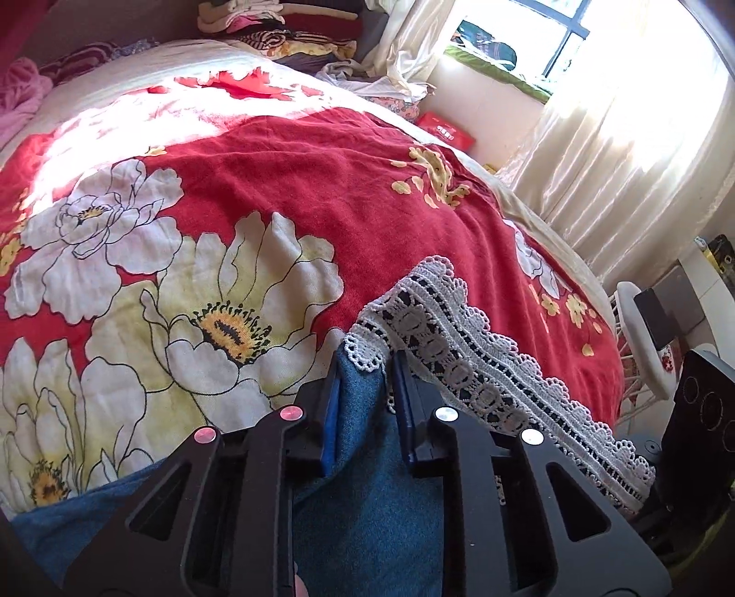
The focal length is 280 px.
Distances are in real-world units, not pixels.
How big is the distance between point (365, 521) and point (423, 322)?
0.289 feet

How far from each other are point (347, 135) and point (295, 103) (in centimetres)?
12.0

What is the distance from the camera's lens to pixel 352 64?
3.772 ft

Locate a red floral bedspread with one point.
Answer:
[285, 183]

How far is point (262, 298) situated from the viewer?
5.80 inches

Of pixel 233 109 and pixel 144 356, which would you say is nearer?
pixel 144 356

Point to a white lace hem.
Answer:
(464, 348)

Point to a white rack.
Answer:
(643,340)

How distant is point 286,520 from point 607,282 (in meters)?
1.607

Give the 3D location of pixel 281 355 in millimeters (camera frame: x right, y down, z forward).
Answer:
(-41, 30, 130)

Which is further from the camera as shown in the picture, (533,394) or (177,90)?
(177,90)

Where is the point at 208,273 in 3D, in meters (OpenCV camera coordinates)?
(-0.091, -0.011, 0.144)

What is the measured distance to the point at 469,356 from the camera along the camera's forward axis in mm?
118

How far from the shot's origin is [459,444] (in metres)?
0.062

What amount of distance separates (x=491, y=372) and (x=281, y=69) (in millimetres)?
721

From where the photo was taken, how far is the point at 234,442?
67 millimetres

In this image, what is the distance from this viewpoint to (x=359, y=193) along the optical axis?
20.1 centimetres

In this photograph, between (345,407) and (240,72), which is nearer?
(345,407)

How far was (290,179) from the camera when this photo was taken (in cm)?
19.4

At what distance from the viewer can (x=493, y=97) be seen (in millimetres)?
1122
